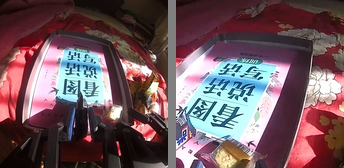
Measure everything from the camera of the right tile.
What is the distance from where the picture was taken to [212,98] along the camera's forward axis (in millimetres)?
228

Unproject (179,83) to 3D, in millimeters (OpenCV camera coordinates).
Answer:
(-152, -6, 267)

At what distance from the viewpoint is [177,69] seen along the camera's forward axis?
0.263m

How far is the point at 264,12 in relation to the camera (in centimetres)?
57.9

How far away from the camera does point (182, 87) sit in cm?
25.9

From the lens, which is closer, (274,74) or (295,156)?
(295,156)

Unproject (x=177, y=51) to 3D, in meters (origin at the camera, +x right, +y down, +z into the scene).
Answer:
(-0.213, -0.098, 0.366)

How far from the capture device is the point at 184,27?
41.2 centimetres

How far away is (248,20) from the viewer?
1.672ft

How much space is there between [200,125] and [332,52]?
1.015ft

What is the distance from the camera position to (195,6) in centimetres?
56.1

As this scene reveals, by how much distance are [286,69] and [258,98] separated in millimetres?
86

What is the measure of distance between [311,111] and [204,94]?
0.543 feet

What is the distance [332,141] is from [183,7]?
70.7 centimetres

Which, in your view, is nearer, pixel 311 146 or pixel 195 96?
pixel 311 146

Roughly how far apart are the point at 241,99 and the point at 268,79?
5.9 centimetres

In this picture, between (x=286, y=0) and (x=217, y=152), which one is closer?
(x=217, y=152)

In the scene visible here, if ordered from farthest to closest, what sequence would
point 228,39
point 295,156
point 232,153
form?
1. point 228,39
2. point 295,156
3. point 232,153

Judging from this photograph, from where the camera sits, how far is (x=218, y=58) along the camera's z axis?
1.057ft

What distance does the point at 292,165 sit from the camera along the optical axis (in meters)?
0.145

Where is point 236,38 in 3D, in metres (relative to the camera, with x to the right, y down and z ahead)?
(-0.052, -0.111, 0.361)

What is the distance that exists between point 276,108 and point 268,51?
156mm

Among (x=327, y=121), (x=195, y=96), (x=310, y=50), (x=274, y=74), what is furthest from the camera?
(x=310, y=50)
